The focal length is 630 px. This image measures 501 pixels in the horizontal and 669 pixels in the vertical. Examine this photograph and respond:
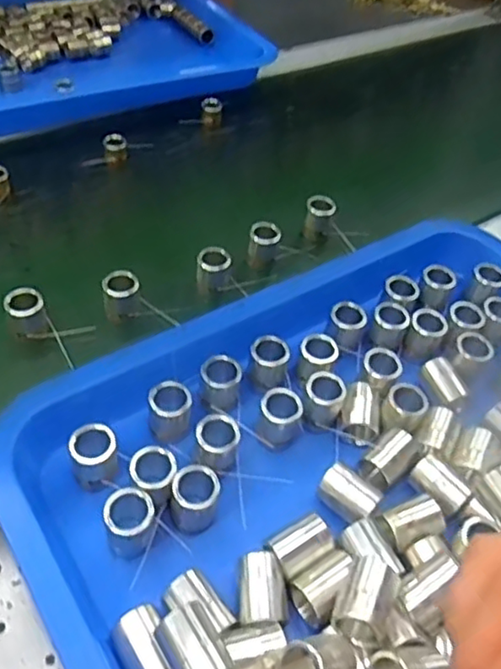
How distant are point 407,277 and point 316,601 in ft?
0.745

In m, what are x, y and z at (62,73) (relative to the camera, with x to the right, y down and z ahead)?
(-0.196, -0.273, 0.642)

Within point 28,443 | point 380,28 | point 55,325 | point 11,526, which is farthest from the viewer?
point 380,28

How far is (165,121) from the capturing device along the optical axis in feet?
1.933

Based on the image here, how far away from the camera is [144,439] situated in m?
0.348

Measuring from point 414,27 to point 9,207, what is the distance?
0.619m

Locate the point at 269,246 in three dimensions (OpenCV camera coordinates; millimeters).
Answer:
(14, -66, 466)

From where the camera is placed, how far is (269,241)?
46.1 cm

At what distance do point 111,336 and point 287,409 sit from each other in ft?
0.428

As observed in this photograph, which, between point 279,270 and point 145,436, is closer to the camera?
point 145,436

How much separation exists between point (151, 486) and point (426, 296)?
238 mm

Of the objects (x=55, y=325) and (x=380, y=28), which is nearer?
(x=55, y=325)

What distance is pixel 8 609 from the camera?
0.972ft

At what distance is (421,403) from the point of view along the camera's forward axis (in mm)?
364

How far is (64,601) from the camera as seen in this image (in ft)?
0.892

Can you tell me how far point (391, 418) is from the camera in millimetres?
368

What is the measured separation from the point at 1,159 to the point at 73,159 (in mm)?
63

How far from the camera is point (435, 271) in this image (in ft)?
1.426

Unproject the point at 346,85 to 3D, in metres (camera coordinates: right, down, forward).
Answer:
(0.106, -0.276, 0.681)

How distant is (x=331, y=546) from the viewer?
12.35 inches

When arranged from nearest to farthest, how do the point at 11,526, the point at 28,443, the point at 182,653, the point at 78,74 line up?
the point at 182,653
the point at 11,526
the point at 28,443
the point at 78,74

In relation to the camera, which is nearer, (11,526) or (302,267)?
(11,526)

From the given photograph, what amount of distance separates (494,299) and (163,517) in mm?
259
